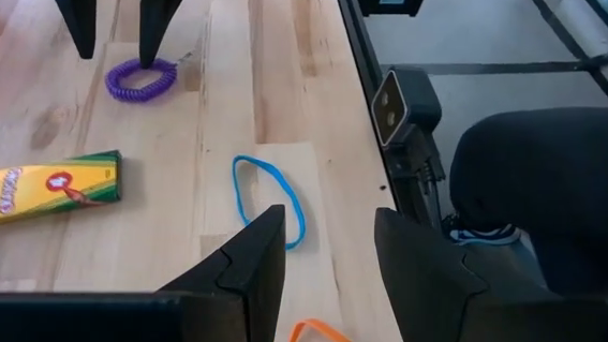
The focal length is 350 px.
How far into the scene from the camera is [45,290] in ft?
0.650

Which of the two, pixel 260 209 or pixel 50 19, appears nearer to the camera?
pixel 260 209

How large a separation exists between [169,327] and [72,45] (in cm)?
35.3

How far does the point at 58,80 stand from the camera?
279 millimetres

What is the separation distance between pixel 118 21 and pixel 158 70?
0.266 feet

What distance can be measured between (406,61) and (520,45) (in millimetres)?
670

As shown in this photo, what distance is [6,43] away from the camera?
297 millimetres

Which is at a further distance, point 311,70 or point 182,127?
point 311,70

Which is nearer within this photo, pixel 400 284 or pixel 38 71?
pixel 400 284

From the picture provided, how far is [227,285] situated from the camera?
0.201 ft

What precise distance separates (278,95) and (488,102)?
1563mm

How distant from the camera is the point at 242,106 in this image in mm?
282

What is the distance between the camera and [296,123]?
0.278m

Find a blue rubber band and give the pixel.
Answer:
[269, 197]

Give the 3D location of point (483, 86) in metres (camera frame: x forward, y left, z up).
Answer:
(1.628, -0.839, 0.398)

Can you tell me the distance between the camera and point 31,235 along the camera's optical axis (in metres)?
0.213

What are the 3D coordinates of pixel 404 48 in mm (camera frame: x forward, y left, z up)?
(1726, -501, 609)

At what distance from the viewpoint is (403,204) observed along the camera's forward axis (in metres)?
0.247
